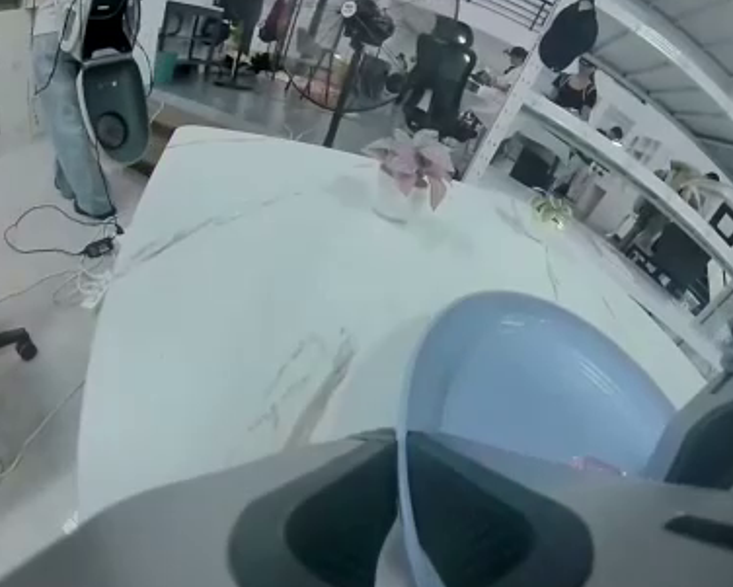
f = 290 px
> In this picture, how far from the camera is the point at column 496, row 289?
It's 0.262 m away.
> How far from the camera would you say the point at column 474, row 314 is?
Depth: 0.182 m.
> What is the depth value of the point at column 312, row 47?
Around 3.037 m.
> How far is the point at column 429, row 285 from where the picture was taken?
Maybe 0.229 m.
